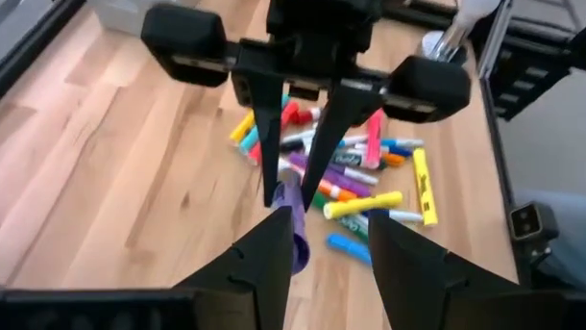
the surface at (556,114) observed depth: 181.2 centimeters.
the surface at (67,44) / the surface at (381,146) distance: 50.3 centimeters.
the surface at (213,62)–the surface at (583,77) distance: 276.4 centimeters.
